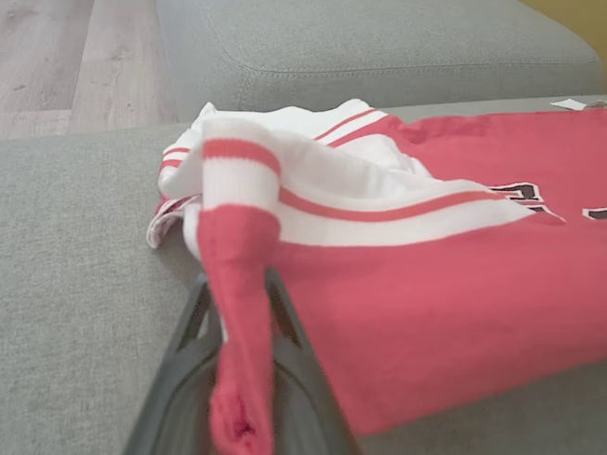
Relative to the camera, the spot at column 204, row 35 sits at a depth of 62.0 centimeters.
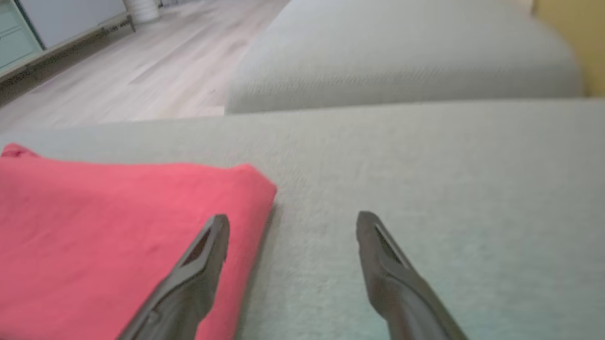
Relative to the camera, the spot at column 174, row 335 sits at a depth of 6.3 centimeters.
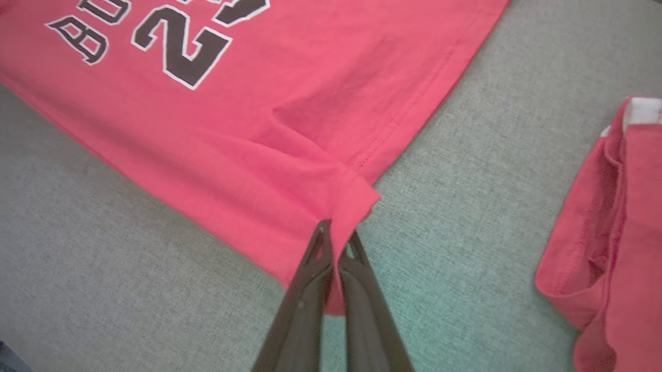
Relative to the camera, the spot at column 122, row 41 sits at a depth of 17.5 centimeters.
